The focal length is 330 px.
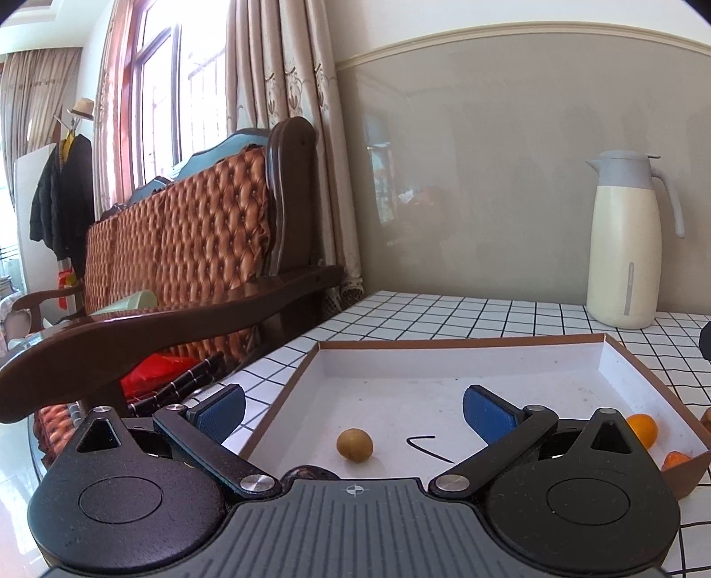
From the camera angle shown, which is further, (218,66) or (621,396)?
(218,66)

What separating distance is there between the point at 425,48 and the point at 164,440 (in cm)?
76.8

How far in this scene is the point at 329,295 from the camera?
2.436ft

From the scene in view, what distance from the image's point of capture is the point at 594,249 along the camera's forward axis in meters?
0.414

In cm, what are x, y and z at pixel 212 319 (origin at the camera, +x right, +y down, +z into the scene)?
(-20.1, 1.6, 43.6)

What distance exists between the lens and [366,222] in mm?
732

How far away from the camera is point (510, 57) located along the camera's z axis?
0.457 m

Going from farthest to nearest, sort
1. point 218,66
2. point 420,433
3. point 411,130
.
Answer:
point 218,66 > point 411,130 > point 420,433

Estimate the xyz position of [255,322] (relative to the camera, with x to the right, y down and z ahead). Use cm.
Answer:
(-15.8, 2.3, 50.9)

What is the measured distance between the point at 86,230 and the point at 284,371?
1990mm

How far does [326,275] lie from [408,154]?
309 mm

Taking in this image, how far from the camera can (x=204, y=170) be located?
0.732 meters

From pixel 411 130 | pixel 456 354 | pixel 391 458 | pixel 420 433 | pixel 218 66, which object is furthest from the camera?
pixel 218 66

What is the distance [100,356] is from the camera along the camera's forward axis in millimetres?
287

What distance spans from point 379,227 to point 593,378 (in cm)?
54.2

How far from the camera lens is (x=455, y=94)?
21.38 inches

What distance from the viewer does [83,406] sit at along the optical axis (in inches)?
11.34

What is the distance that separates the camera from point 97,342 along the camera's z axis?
0.284 metres

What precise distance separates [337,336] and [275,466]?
28.2cm

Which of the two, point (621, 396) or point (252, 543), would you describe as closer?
point (252, 543)

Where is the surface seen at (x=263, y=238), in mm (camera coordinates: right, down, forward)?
(-181, -135, 628)

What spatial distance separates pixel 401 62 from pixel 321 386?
66.7 cm

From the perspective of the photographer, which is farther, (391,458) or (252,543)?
(391,458)
